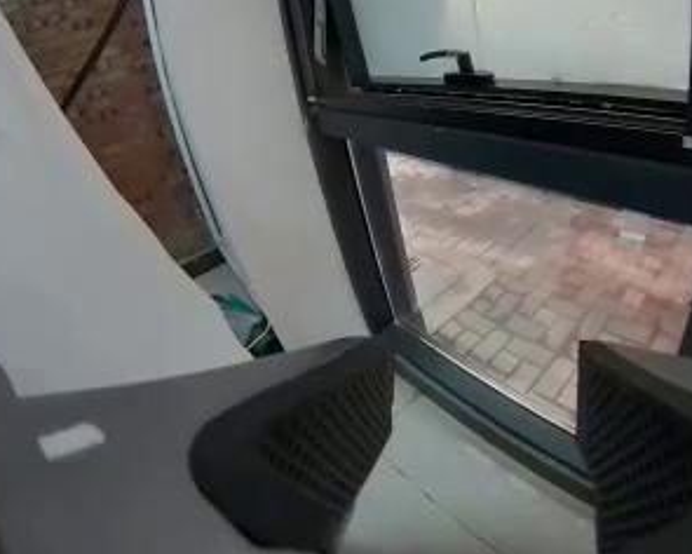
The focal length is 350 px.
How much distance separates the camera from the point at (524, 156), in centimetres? 38.2cm
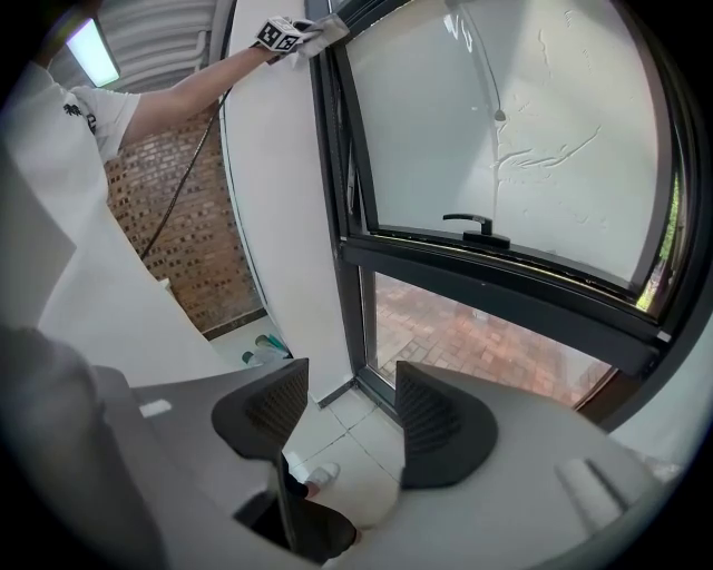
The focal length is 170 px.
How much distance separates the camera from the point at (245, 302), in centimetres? 152.8cm
